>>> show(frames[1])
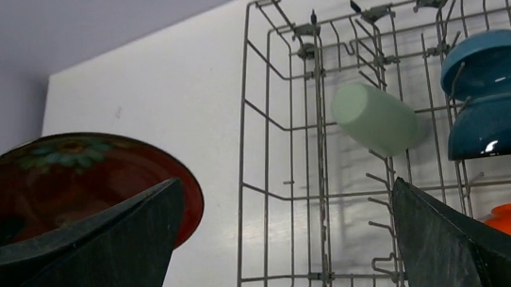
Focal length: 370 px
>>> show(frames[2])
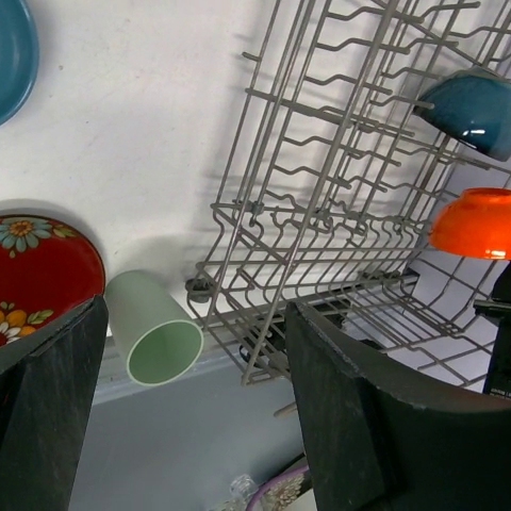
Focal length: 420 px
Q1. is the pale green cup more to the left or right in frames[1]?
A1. right

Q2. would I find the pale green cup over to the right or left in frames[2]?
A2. left

